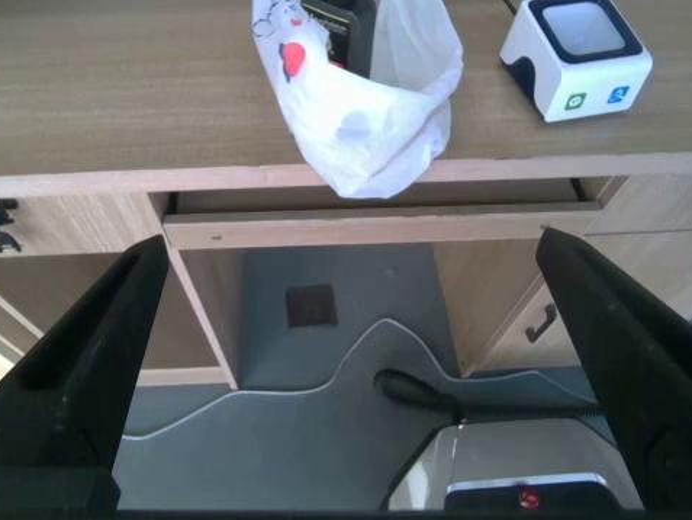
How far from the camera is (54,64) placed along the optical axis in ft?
1.694

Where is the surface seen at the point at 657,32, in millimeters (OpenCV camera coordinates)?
(361, -264, 605)

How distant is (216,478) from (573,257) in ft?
3.217

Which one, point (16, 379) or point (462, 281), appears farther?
point (462, 281)

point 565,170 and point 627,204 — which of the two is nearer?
point 565,170

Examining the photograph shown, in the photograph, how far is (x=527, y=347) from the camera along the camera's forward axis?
0.948 metres

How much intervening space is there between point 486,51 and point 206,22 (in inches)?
12.83

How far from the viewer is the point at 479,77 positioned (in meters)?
0.539

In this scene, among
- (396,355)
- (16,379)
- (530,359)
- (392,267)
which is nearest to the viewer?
(16,379)

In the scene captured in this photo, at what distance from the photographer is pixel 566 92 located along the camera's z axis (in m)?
0.474

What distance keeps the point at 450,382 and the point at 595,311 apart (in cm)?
103.0

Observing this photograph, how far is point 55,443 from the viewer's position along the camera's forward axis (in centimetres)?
7.3

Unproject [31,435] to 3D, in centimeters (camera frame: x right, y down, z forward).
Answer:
(-4.8, 2.7, 7.0)

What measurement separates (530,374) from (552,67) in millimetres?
812

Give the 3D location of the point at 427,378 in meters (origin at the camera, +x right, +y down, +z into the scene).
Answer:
(0.179, 0.265, 1.092)

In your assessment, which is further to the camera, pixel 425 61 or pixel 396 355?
pixel 396 355

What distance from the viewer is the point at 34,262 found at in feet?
2.437

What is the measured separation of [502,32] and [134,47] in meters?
0.424

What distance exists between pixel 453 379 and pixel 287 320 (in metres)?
0.396

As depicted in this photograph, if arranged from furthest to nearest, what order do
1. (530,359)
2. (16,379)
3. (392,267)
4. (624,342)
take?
1. (392,267)
2. (530,359)
3. (624,342)
4. (16,379)

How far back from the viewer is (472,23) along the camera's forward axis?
59.6cm

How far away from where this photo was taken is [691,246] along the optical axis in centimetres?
66.7

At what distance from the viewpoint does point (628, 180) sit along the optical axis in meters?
0.543
